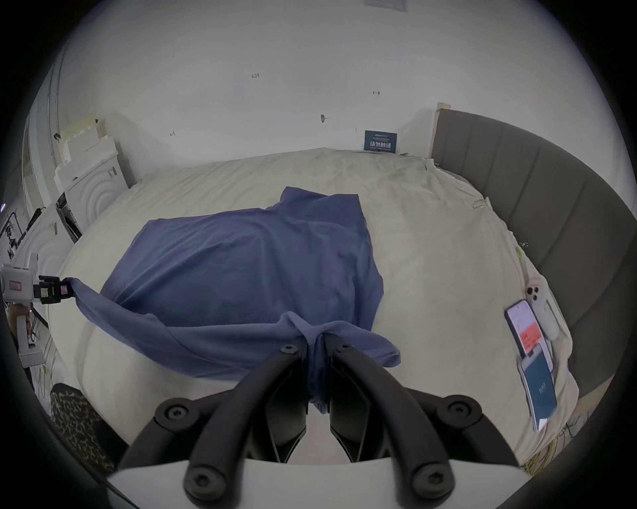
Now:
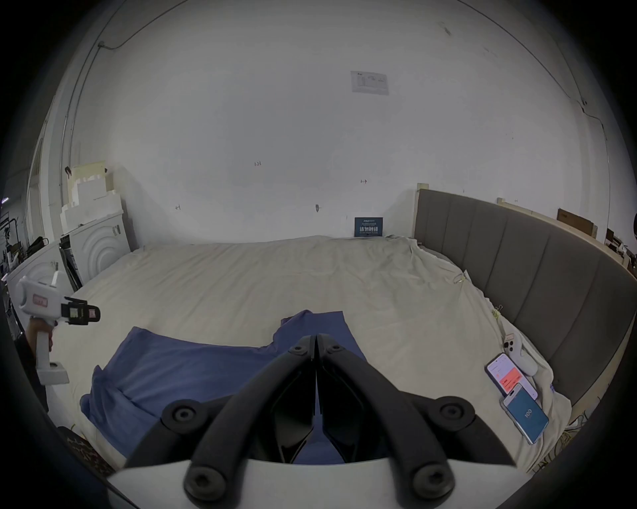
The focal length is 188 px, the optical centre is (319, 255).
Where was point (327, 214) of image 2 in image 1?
[334, 127]
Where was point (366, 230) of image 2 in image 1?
[378, 145]
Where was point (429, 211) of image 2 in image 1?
[449, 131]
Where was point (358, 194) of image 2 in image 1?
[370, 106]
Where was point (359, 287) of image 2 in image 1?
[363, 193]
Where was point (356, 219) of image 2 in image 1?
[367, 132]
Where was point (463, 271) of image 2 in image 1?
[484, 198]
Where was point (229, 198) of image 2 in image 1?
[225, 114]
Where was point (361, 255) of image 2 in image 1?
[369, 166]
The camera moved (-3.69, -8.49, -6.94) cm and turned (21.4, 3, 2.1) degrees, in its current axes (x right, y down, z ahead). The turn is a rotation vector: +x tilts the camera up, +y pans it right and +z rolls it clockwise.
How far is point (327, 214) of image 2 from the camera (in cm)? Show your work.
Match in image 1: (334, 127)
Lens distortion: too large to triangulate
Estimated depth ≈ 110.0 cm
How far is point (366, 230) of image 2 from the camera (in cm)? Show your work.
Match in image 1: (378, 145)
Lens distortion: too large to triangulate
Estimated depth ≈ 113.1 cm
